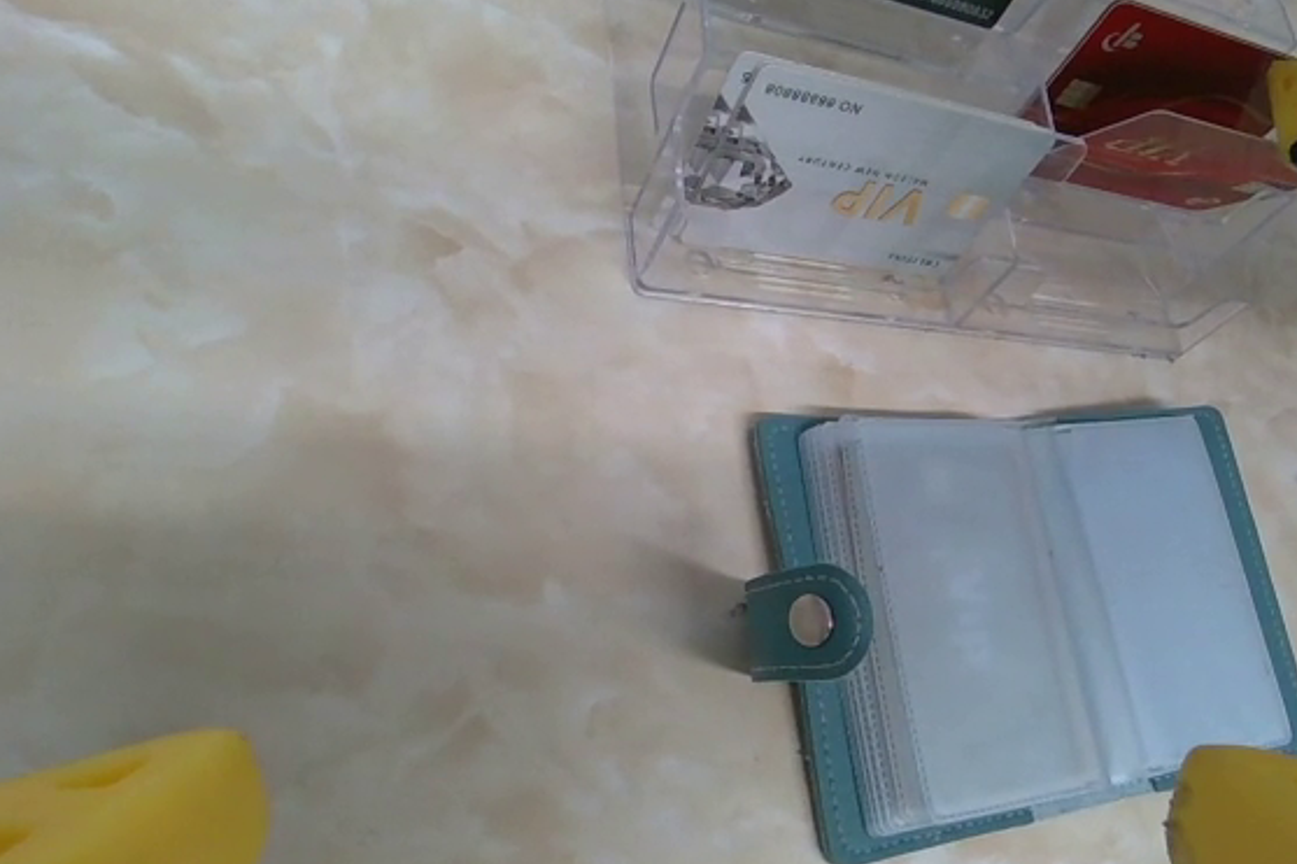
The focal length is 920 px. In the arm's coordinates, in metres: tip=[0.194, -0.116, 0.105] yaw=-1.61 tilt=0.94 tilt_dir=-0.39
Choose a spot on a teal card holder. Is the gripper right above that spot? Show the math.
Teal card holder: pixel (811, 664)
Where the gripper would land: (500, 807)
Offset right in the picture ≈ 0.052 m
Offset up in the picture ≈ 0.026 m
Picture right, in the arm's axes = (cos(yaw), sin(yaw)) = (cos(-1.61), sin(-1.61)) = (-0.039, -0.999)
Picture up, in the arm's axes = (-sin(yaw), cos(yaw)) = (0.999, -0.039)
Move = offset right × picture right + offset up × picture up = 0.052 × (-0.039, -0.999) + 0.026 × (0.999, -0.039) = (0.024, -0.053) m
Goal = tip + move = (0.194, -0.116) + (0.024, -0.053) = (0.218, -0.169) m
Length of the move = √(0.024² + (-0.053)²) = 0.058 m
Lined up (within 0.02 m)? 0.058 ≥ 0.02, so no
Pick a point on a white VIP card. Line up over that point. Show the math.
White VIP card: pixel (832, 168)
Where the gripper would land: (500, 807)
Offset right in the picture ≈ 0.056 m
Offset up in the picture ≈ 0.141 m
Picture right, in the arm's axes = (cos(yaw), sin(yaw)) = (cos(-1.61), sin(-1.61)) = (-0.039, -0.999)
Picture up, in the arm's axes = (-sin(yaw), cos(yaw)) = (0.999, -0.039)
Move = offset right × picture right + offset up × picture up = 0.056 × (-0.039, -0.999) + 0.141 × (0.999, -0.039) = (0.139, -0.061) m
Goal = tip + move = (0.194, -0.116) + (0.139, -0.061) = (0.333, -0.177) m
Length of the move = √(0.139² + (-0.061)²) = 0.152 m
Lined up before the move (within 0.02 m)? 0.152 ≥ 0.02, so no
